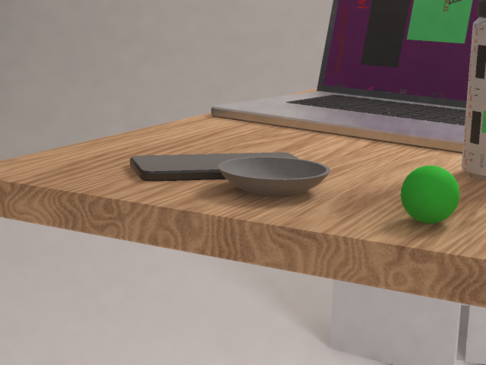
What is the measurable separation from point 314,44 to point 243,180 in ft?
10.019

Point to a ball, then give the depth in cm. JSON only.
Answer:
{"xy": [430, 194], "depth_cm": 62.2}

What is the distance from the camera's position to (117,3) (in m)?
3.817

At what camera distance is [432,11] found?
1.182 meters

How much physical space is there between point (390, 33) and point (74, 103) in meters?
2.883

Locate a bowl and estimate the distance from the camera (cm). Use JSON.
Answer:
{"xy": [273, 171], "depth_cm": 75.7}

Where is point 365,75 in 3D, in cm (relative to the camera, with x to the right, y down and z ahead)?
(16.2, -14.1, 123.0)

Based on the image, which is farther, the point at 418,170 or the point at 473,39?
the point at 473,39

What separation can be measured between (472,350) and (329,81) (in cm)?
110.1

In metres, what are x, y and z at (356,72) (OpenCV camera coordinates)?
(0.151, -0.146, 1.239)

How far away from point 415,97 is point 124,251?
187.2cm

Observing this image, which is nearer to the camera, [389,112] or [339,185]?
[339,185]

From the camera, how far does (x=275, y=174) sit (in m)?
0.755

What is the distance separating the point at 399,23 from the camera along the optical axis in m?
1.208

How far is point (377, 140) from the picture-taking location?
962 mm

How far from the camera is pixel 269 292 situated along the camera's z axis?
2.592m

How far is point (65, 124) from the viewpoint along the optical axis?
3975 millimetres

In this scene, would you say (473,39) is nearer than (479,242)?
No

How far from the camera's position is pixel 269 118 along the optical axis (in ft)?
3.420
